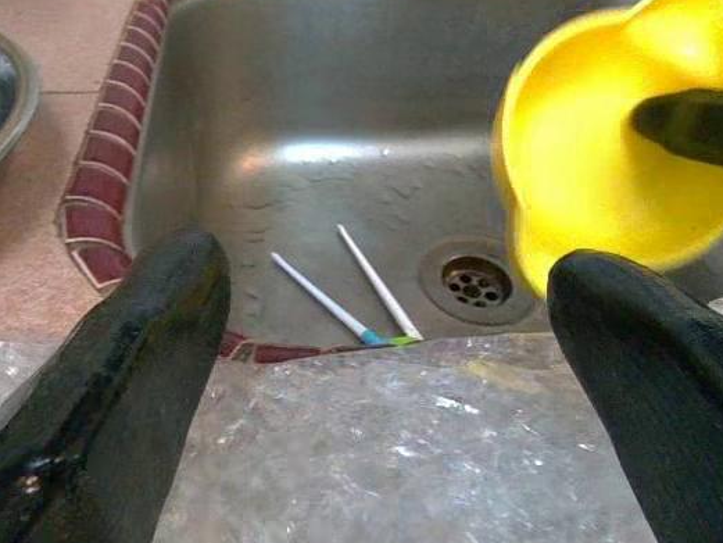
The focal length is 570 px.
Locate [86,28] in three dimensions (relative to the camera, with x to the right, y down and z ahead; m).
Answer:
(-0.131, -0.116, 0.259)

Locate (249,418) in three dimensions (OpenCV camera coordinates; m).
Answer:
(-0.021, 0.027, 0.102)

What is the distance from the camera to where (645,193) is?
246 mm

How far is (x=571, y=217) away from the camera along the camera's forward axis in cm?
25.0

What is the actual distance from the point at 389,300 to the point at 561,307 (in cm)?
26.6

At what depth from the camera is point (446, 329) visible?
36.2 cm

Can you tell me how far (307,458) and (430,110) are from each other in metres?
0.386

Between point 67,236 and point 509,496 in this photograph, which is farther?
point 67,236

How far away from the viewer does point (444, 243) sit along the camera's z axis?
41.7cm

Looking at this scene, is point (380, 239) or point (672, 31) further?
point (380, 239)

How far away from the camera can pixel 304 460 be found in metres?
0.099

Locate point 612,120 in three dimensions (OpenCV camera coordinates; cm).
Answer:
(11.4, -6.9, 25.0)

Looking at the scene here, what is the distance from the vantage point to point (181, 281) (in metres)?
0.085

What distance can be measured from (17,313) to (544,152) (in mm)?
214

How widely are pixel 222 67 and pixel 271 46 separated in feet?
0.134

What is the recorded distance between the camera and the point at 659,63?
0.779 feet

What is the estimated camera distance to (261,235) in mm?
386

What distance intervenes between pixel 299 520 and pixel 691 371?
64mm

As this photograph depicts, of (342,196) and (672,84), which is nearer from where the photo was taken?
(672,84)

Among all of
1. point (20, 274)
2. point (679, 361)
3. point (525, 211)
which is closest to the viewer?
point (679, 361)

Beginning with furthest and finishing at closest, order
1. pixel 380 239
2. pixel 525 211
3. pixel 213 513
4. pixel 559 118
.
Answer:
pixel 380 239 → pixel 559 118 → pixel 525 211 → pixel 213 513

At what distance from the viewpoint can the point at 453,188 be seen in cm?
45.2

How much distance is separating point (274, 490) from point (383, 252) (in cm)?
31.2
